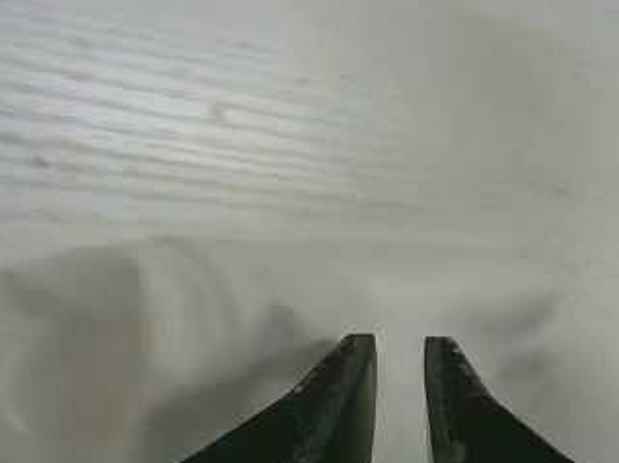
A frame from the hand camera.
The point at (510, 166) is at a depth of 25.0cm.
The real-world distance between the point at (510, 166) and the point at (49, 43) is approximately 14.5cm.
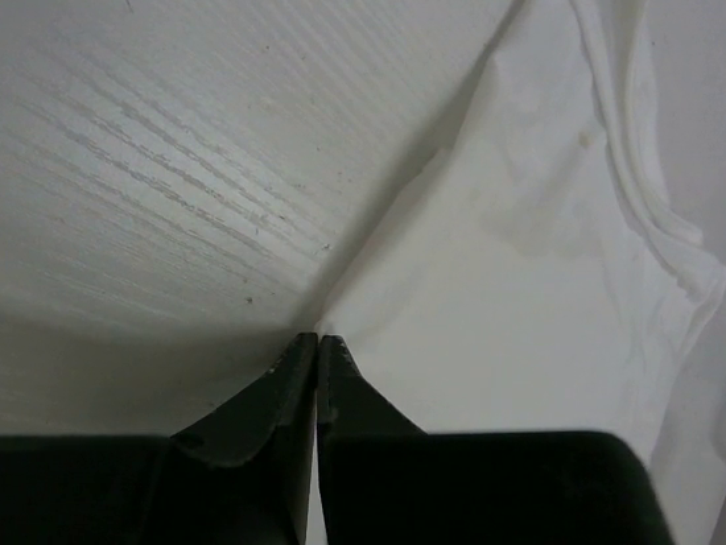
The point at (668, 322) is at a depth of 37.2cm.
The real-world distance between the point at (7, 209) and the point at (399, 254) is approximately 11.0cm.
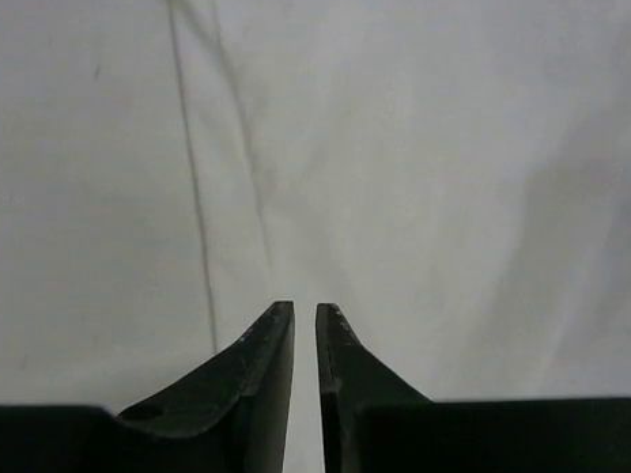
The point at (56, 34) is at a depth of 23.8cm.
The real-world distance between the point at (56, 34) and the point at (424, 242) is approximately 19.5cm.
